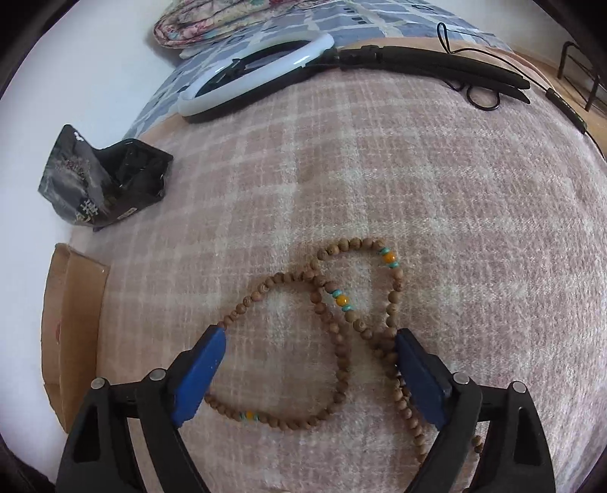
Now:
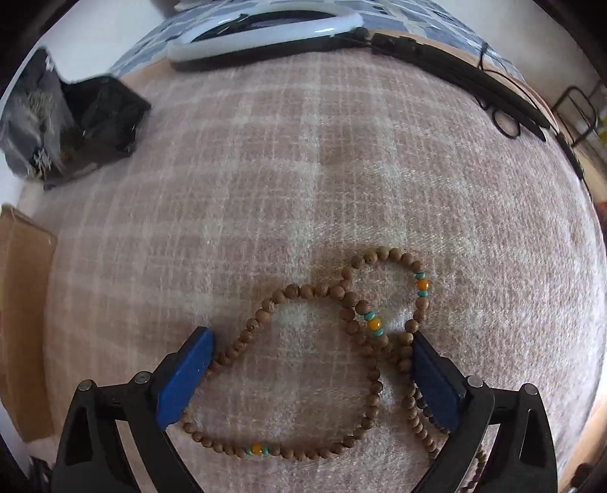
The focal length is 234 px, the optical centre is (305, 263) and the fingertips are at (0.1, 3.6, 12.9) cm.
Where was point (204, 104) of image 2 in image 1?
[211, 150]
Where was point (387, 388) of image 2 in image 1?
[360, 366]
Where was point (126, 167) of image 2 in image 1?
[159, 208]
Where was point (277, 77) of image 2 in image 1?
[264, 116]
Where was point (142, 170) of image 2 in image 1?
[171, 209]
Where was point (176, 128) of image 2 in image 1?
[193, 173]
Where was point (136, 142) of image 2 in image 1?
[165, 188]
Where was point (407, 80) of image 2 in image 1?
[372, 87]
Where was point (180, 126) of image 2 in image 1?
[195, 170]
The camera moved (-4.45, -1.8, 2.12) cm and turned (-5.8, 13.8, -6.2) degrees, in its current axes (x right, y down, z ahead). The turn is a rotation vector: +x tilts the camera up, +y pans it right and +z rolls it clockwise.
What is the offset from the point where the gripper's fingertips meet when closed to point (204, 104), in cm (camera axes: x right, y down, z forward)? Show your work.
Same point in image 1: (211, 150)
Lens distortion: too large to triangulate
Depth by eye ≈ 14.6 cm
Right of the camera ≈ -8.3 cm
Down from the camera ≈ -13.1 cm
From the fingertips = (right, down, depth) - fingertips = (-8.3, -13.1, 14.6) - (0.1, 3.6, 12.9) = (-8.4, -16.7, 1.7) cm
Between the fingers? no
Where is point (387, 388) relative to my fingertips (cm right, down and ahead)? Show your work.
Same point in image 1: (360, 366)
Lens distortion: too large to triangulate
Depth by eye ≈ 9.5 cm
Right of the camera ≈ 3.9 cm
Down from the camera ≈ 5.9 cm
From the fingertips = (right, down, depth) - fingertips = (3.9, 5.9, 9.5) - (0.1, 3.6, 12.9) = (3.8, 2.3, -3.4) cm
Between the fingers? maybe
